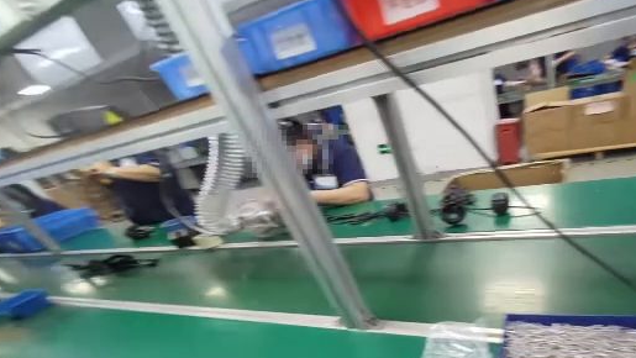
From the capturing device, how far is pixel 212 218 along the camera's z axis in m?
1.262

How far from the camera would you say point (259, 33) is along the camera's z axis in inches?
21.04

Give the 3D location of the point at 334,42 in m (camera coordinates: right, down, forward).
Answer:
(0.022, -0.175, 0.489)

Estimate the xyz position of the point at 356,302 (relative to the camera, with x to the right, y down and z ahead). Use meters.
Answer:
(0.063, 0.274, 0.632)

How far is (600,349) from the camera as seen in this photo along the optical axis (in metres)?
0.389

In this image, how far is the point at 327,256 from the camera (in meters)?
0.603

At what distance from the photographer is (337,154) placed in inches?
67.07

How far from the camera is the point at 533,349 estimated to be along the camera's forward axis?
0.416 m

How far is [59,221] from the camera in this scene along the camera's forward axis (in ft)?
7.768

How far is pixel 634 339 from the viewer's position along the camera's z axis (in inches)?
15.45

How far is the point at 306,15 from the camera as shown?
0.493 metres
